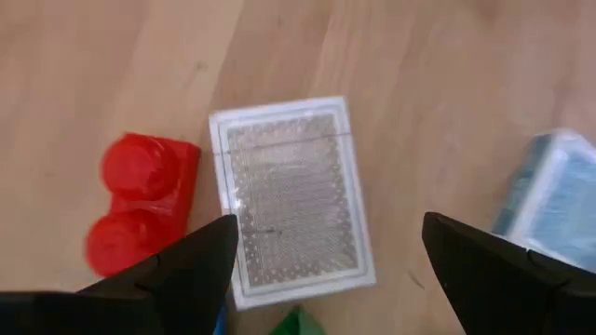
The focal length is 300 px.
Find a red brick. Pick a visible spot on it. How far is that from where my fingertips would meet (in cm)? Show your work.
Where the fingertips would meet: pixel (328, 223), depth ≈ 11.0 cm
Red brick: pixel (141, 201), depth ≈ 11.9 cm
Forward = object depth - fingertip depth = 11.9 - 11.0 = 0.9 cm
Right of the fingertips ≈ -7.3 cm
Down from the fingertips ≈ -0.7 cm
Distance = sqrt(forward^2 + right^2 + down^2) = sqrt(0.9^2 + (-7.3)^2 + (-0.7)^2) = 7.4 cm
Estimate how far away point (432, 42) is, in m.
0.163
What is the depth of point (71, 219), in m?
0.133
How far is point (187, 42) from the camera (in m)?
0.154
